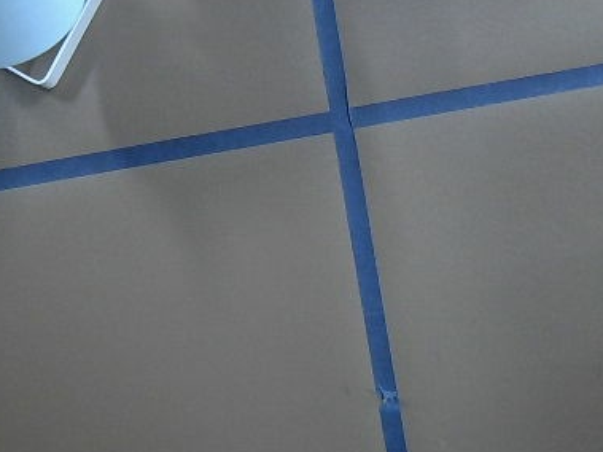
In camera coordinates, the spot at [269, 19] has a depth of 13.8 in.
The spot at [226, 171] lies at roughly 13.9 in from the camera.
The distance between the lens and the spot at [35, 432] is 13.9 in.
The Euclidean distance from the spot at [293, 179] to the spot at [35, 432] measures 6.9 in.
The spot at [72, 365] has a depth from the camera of 13.8 in.
